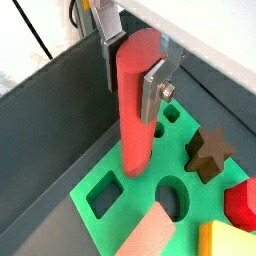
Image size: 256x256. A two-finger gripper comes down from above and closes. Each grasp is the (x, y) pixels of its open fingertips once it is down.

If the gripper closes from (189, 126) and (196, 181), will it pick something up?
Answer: Yes

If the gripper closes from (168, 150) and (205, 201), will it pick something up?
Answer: No

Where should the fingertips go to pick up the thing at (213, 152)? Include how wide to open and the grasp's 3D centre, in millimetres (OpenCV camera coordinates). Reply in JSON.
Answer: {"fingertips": [[186, 133], [223, 180]], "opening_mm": 73, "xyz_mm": [123, 32, 242]}

